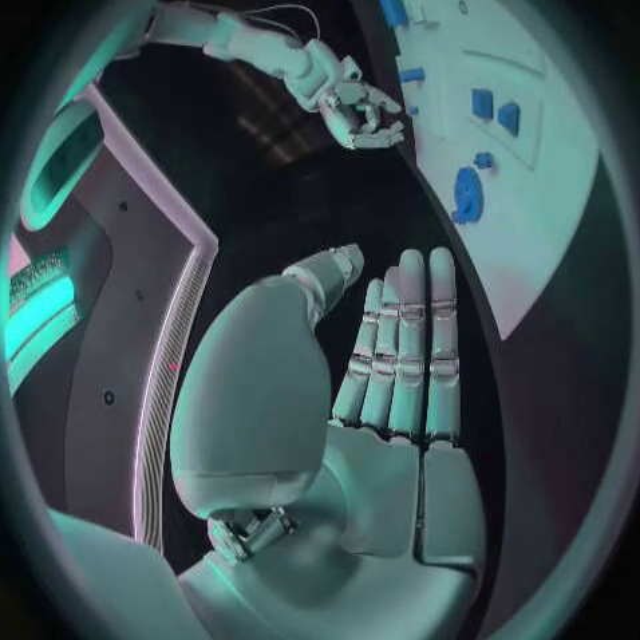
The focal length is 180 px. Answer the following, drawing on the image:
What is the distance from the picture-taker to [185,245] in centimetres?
153.3

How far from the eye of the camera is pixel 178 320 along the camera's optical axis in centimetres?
136.7

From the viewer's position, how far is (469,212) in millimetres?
178

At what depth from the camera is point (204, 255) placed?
1.697m

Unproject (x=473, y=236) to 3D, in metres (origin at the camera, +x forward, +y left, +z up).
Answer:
(0.195, -0.219, 0.096)

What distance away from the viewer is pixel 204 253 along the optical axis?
1.703m

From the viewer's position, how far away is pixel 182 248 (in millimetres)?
1502

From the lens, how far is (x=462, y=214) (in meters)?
0.191

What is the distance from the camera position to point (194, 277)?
1.561 metres

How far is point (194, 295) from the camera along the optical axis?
152.7 centimetres
